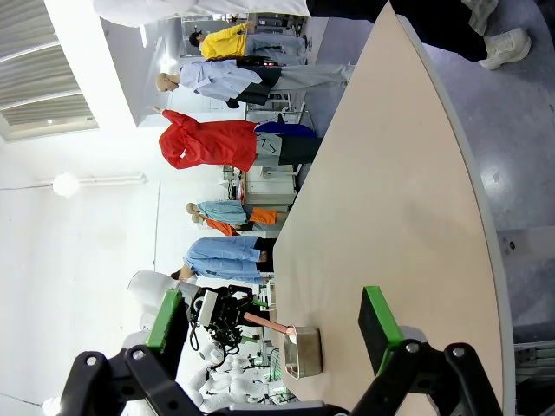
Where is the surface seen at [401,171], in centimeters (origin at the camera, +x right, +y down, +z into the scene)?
(13.9, -4.8, 33.7)

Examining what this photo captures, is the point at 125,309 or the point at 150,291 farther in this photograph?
the point at 125,309

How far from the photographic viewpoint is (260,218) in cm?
430.8

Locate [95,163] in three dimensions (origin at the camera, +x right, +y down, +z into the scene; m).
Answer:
(-3.006, -0.814, 4.511)

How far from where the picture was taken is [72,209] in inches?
177.03

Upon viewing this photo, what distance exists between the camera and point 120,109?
3688mm

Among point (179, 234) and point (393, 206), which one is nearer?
point (393, 206)

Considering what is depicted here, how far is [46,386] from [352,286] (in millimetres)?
5220

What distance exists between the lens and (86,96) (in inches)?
133.19

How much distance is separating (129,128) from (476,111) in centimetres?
421.9

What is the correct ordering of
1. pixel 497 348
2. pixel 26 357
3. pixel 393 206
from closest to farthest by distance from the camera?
pixel 497 348
pixel 393 206
pixel 26 357

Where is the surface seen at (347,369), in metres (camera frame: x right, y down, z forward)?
(0.117, 0.269, 0.487)

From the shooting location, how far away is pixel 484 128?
40.98 inches

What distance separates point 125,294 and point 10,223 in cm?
263.0

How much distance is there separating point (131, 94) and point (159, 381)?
4.481 m

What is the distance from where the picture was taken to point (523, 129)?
83.8 cm

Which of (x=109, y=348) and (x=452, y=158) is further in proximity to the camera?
(x=109, y=348)

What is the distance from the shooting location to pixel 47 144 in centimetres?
394.9

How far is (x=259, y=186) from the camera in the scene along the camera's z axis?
449.0 cm

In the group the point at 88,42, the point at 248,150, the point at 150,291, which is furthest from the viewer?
the point at 88,42

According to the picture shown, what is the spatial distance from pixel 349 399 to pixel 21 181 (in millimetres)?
6283

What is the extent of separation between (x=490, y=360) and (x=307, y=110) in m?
3.834

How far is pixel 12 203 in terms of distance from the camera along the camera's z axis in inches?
165.27
